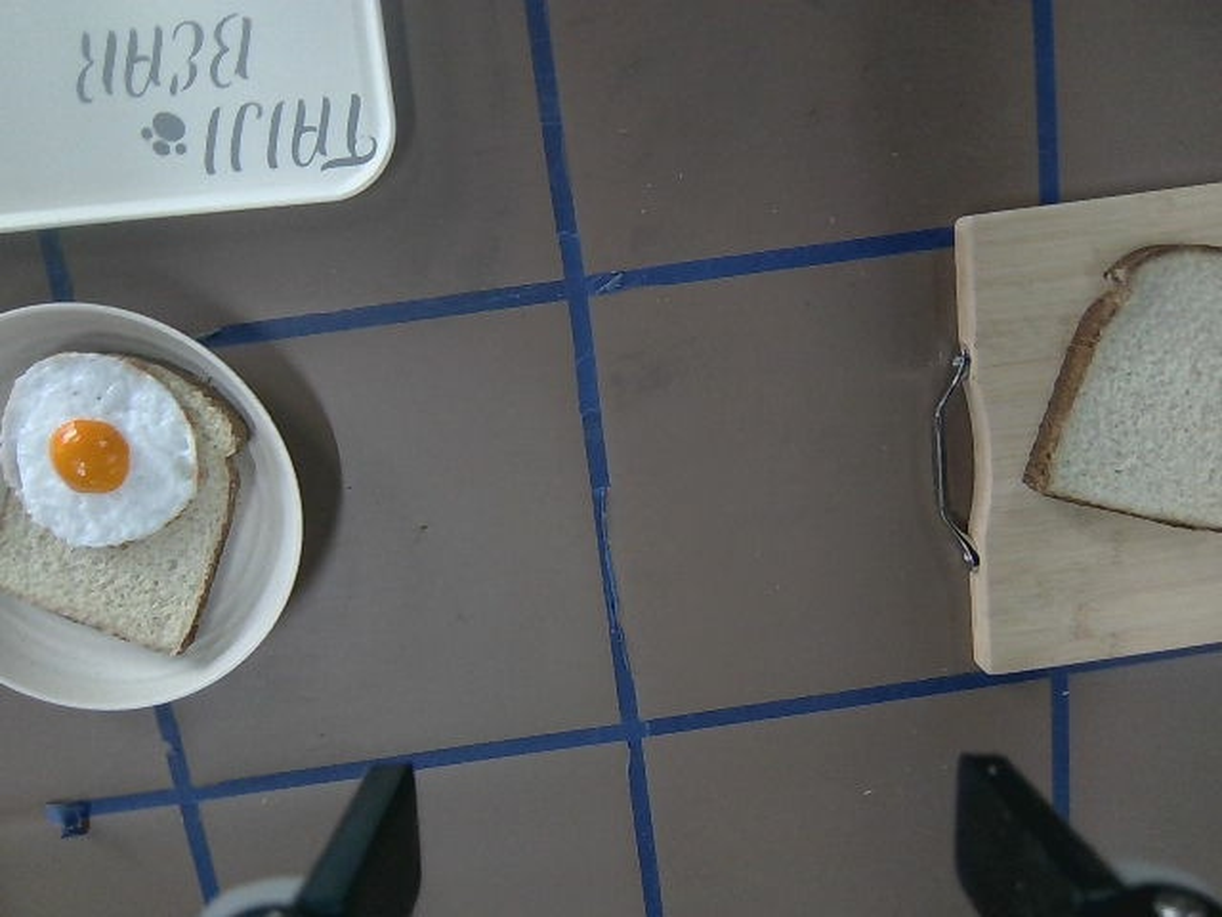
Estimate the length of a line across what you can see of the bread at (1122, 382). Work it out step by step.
True size ≈ 12.4 cm
Opposite edges: (1122, 256), (1122, 512)
Apparent size = 512 - 256 = 256 px
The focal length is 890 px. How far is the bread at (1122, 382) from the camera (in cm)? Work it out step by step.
Depth = focal length * true size / apparent size = 890 * 12.4 / 256 = 43.1 cm
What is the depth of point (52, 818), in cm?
47.4
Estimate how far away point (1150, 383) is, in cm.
42.9
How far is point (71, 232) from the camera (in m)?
0.418
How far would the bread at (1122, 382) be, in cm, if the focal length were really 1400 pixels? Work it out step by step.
Depth = focal length * true size / apparent size = 1400 * 12.4 / 256 = 67.8 cm
